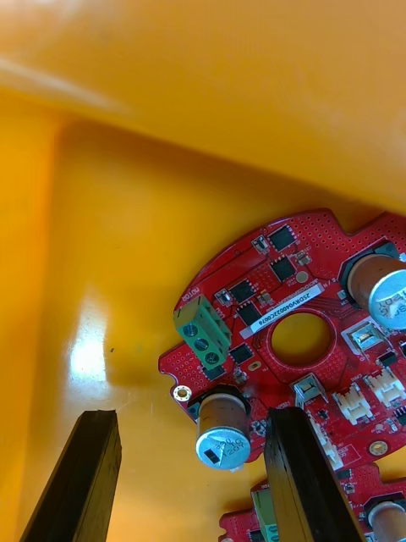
Query: Compared with the board @ 287,340, is the point at 71,112 closer to the camera? Write 1 for yes and 0 for no.
Result: 1
Query: Tell me the distance from the viewpoint to the point at 366,356. Use a full sentence.
Result: The estimated depth of the point at 366,356 from the camera is 10.1 centimeters.
Query: please estimate depth for the point at 224,27
Use a full sentence.
Result: The camera sees the point at 224,27 at a depth of 7.5 centimeters.
Query: Identify the one closer to the camera: the point at 127,323 or the point at 323,48. Use a full sentence.
Result: Depth-wise, of the point at 127,323 and the point at 323,48, the nearer is the point at 323,48.
